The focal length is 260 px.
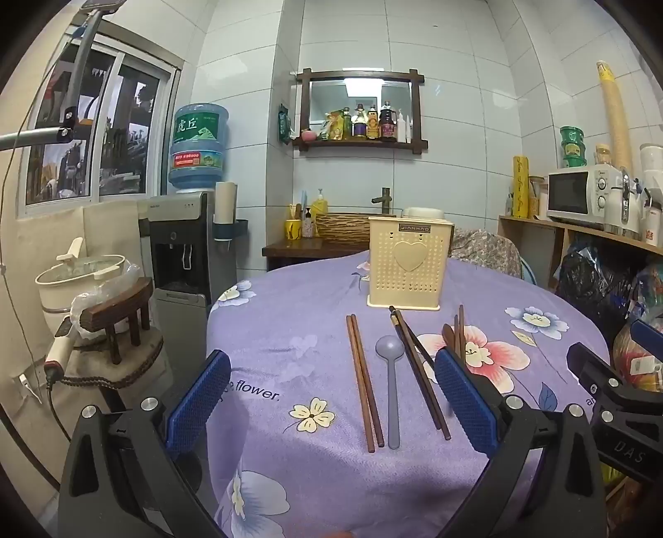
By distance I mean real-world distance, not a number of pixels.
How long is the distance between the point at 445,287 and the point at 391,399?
1.304 feet

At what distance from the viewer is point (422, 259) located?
40.3 cm

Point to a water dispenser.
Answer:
(182,244)

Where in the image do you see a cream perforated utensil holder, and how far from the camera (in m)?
(408, 265), 0.409 m

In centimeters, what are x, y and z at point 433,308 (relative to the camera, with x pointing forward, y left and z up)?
(42.3, -17.9, -5.5)

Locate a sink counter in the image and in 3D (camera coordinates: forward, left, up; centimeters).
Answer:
(297, 250), at (105.7, 14.6, 11.5)

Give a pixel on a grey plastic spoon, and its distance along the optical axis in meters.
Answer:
(391, 388), 0.234 meters

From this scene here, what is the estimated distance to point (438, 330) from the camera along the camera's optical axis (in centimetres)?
35.4

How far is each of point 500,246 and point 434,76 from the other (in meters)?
1.139

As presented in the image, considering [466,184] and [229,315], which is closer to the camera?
[229,315]

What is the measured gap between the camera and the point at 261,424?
0.610ft

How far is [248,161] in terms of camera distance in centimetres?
104.3

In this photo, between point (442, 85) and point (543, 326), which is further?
point (442, 85)

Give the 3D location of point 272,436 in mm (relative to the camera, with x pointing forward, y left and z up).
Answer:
(174, 49, -130)

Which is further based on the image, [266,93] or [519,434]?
[266,93]

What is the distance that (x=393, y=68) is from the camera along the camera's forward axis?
1.144 m

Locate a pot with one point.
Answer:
[59,298]

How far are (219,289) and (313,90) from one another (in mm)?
1295

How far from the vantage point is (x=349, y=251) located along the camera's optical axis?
102.2 centimetres

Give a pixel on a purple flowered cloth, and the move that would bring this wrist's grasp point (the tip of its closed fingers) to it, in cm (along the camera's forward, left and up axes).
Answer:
(315, 331), offset (22.3, 2.3, -4.2)

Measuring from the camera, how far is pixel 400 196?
137.5 centimetres

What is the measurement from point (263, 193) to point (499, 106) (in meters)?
1.566

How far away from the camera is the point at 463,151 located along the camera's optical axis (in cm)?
123.8
